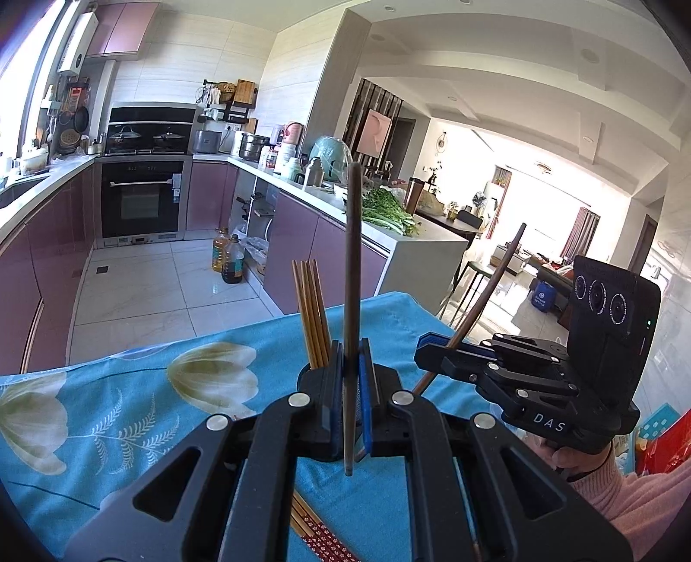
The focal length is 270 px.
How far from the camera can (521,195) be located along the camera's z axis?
15.350ft

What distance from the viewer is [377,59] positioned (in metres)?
2.256

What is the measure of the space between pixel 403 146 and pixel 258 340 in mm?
4531

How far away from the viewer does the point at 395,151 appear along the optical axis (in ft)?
13.276

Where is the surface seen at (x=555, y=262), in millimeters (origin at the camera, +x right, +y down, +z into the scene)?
(4182, -341, 4167)

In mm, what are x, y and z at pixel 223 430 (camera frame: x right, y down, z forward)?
(-35, 43, 61)

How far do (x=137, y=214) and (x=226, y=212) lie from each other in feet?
2.722

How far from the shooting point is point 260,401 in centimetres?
29.5

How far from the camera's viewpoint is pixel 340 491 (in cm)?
21.6

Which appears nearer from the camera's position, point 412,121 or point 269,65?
point 269,65

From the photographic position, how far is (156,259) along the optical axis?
5.508 feet

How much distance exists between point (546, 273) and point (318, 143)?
3.514 meters

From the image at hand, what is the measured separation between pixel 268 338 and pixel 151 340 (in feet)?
3.786

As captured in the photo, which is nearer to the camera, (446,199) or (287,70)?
(287,70)

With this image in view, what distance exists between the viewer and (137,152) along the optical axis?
4.748ft

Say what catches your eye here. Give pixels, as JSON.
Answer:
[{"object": "bench", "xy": [130, 415]}]

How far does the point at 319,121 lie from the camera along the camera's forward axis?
5.386 ft

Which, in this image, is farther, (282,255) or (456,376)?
(282,255)
